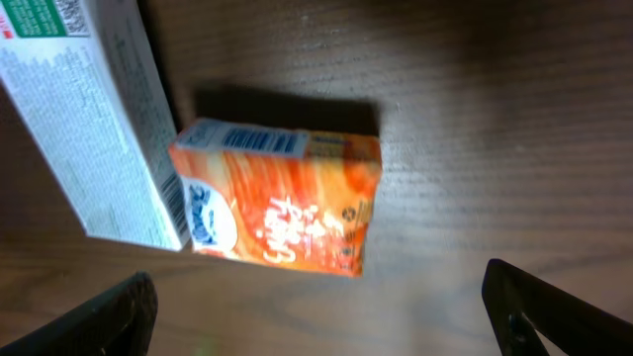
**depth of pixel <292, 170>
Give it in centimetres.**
10.6 centimeters

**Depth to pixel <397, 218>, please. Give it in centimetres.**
14.3 centimeters

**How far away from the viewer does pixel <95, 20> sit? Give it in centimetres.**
8.9 centimeters

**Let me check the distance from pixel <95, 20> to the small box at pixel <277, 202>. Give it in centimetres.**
7.5 centimeters

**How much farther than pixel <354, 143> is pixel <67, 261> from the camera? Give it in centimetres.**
8.9 centimeters

